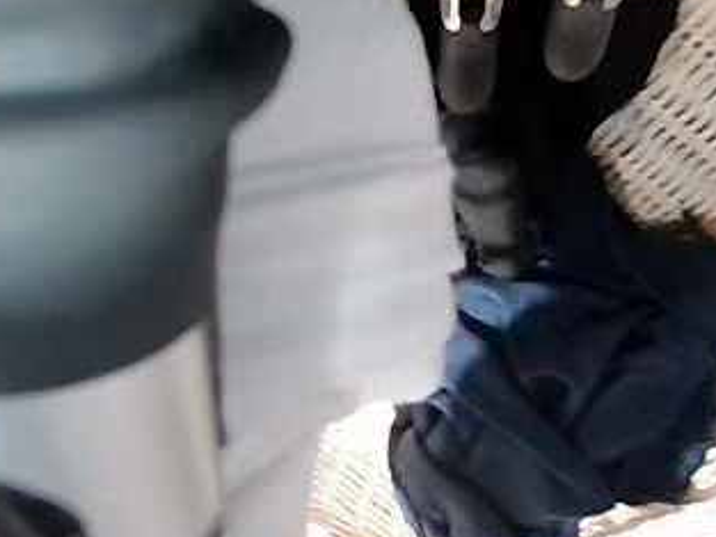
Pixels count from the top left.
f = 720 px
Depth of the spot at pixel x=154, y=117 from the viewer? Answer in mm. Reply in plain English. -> Around 64mm.
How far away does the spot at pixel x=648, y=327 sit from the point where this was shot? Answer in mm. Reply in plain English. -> 315mm.
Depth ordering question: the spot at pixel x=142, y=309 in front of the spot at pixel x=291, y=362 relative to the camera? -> yes
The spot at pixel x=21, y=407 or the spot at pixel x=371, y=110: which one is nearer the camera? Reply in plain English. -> The spot at pixel x=21, y=407 is closest.
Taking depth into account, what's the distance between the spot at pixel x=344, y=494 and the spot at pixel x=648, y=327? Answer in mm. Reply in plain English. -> That's roughly 280mm.
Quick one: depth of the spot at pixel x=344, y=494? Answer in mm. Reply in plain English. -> 516mm.
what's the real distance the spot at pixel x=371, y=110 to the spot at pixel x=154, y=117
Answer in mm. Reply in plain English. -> Looks like 54mm.
